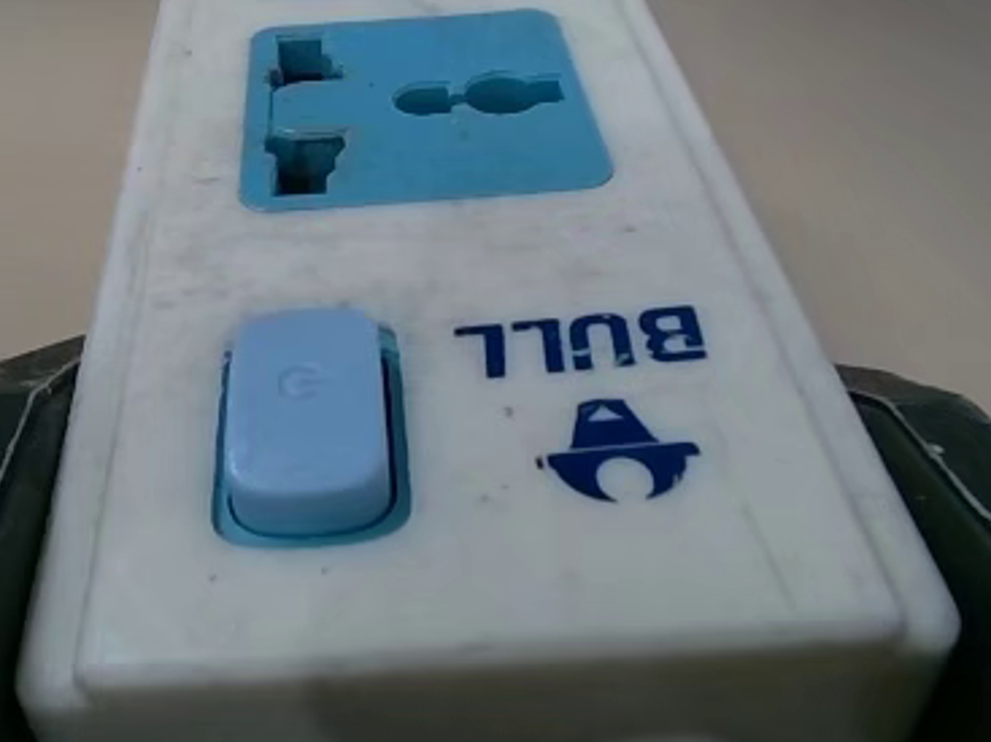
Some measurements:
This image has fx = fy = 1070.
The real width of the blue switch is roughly 0.010 metres.
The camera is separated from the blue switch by 0.065 metres.
